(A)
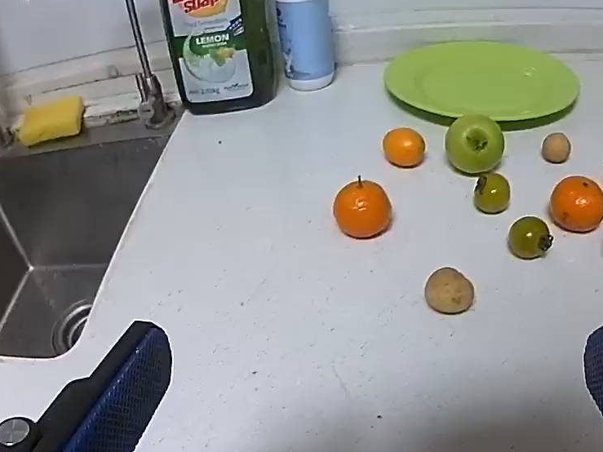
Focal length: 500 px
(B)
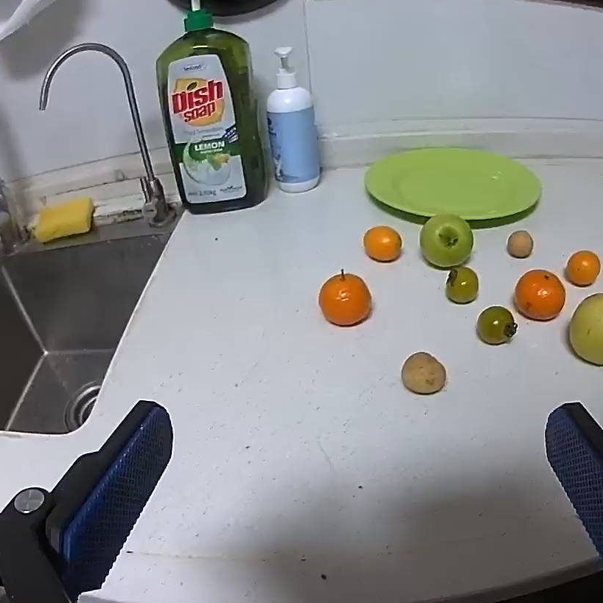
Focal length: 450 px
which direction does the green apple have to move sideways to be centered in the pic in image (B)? Left
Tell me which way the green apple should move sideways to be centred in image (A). Left
